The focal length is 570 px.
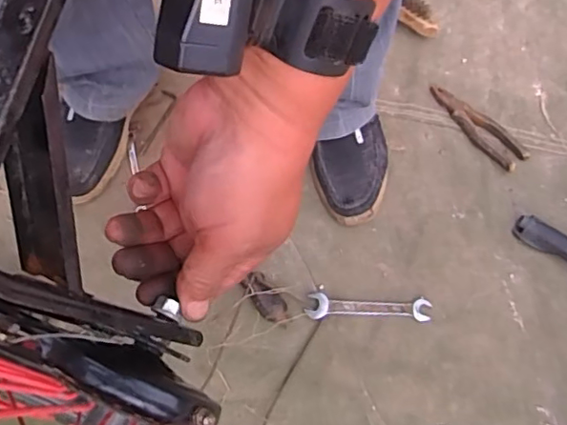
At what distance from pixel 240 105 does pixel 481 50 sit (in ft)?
2.31

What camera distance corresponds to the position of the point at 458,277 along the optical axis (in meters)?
0.72

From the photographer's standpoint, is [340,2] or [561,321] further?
[561,321]

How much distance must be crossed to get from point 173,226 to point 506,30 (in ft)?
2.42

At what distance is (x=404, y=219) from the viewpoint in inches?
29.85

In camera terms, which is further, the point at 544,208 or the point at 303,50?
the point at 544,208

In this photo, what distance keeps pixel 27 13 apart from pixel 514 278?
66.8cm

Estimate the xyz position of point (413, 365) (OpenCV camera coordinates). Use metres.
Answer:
(0.158, 0.186, 0.686)

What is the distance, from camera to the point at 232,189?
0.27m

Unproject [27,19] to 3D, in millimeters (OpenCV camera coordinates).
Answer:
(-89, -67, 196)

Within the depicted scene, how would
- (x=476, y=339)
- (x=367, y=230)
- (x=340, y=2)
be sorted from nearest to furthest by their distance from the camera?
(x=340, y=2) < (x=476, y=339) < (x=367, y=230)

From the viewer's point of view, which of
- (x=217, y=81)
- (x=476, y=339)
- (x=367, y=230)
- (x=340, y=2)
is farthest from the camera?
(x=367, y=230)

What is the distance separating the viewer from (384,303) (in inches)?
28.22

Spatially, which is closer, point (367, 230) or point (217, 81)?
point (217, 81)

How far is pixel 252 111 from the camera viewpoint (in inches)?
10.45

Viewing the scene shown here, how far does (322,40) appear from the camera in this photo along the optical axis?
0.24 metres

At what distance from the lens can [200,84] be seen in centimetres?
28.3

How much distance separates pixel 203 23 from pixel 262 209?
91mm

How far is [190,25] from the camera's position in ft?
0.73

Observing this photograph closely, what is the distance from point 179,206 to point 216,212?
63mm

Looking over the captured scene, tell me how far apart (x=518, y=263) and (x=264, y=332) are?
33.7 cm

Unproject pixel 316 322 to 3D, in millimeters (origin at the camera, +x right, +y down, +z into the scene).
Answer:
(41, 138, 709)

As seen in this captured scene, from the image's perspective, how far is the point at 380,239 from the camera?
29.64 inches
